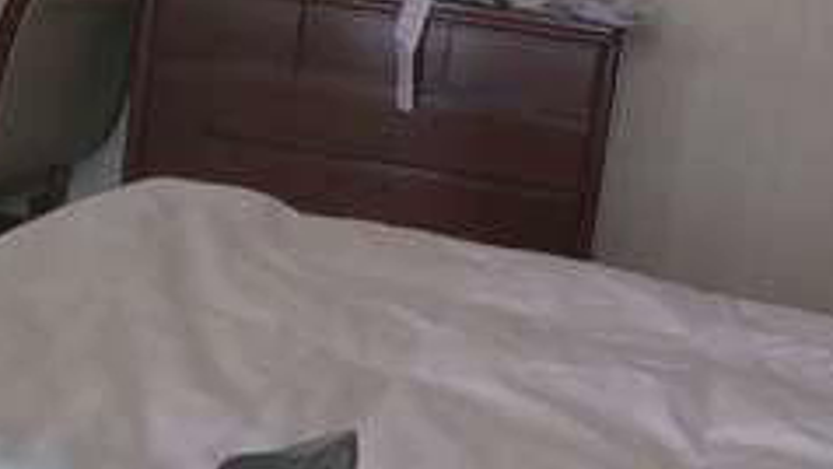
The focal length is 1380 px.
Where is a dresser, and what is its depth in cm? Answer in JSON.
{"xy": [264, 75], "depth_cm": 330.4}
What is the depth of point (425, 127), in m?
3.302
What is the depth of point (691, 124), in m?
3.774
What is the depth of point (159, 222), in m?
1.636
